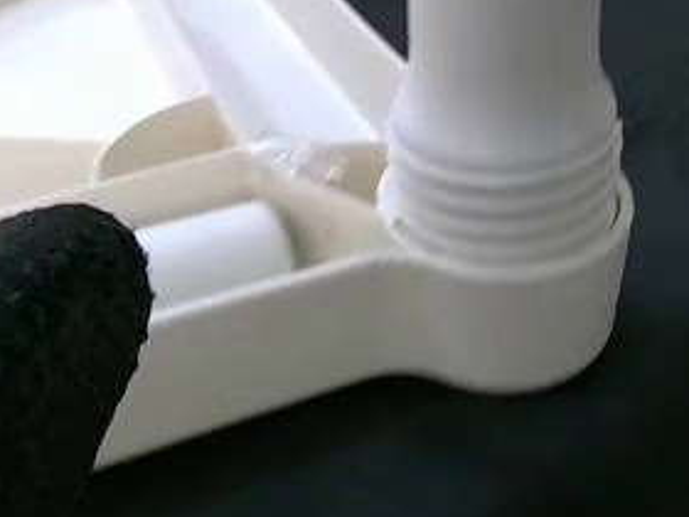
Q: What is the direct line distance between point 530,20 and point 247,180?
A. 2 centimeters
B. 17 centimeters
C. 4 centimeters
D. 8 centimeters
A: D
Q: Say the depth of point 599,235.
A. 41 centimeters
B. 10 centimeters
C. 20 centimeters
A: C
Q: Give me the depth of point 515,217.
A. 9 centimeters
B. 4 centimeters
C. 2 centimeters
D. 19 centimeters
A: D
